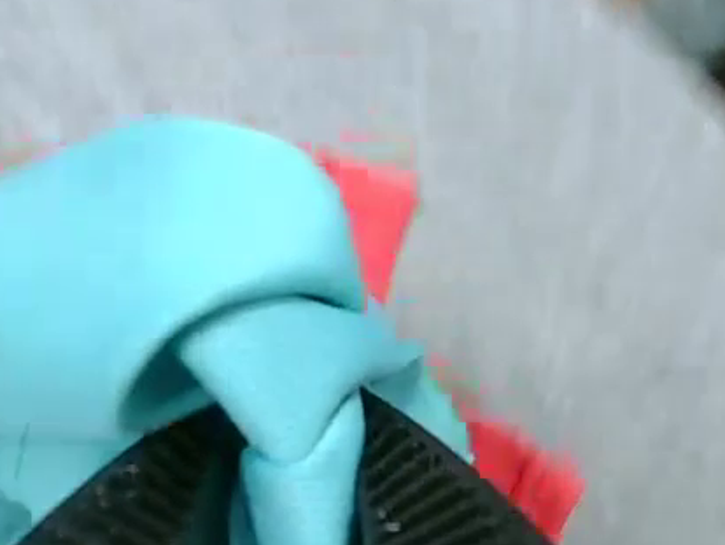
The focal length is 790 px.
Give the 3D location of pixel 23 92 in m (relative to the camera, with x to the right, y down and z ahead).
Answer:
(-0.112, -0.060, 0.257)

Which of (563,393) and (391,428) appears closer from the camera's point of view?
(391,428)

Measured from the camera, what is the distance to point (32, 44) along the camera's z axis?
0.26 meters

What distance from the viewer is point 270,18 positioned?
288 millimetres

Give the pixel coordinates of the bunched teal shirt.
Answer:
[97, 288]

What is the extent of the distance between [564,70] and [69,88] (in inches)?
7.33

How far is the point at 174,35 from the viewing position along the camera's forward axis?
276mm

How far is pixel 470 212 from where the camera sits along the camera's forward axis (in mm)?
288

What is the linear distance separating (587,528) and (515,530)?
190 mm

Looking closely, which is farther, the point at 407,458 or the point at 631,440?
the point at 631,440

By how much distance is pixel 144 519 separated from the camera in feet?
0.31

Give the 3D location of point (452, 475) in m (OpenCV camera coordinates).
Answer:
(0.012, 0.026, 0.104)

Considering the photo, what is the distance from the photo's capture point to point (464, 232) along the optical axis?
286 millimetres

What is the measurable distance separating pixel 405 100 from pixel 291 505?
21.2 cm

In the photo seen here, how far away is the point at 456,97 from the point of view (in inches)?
11.79

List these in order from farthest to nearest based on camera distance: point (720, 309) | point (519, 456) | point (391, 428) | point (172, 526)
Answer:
1. point (720, 309)
2. point (519, 456)
3. point (391, 428)
4. point (172, 526)

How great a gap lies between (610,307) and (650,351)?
0.068ft

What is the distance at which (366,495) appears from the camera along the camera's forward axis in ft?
0.34
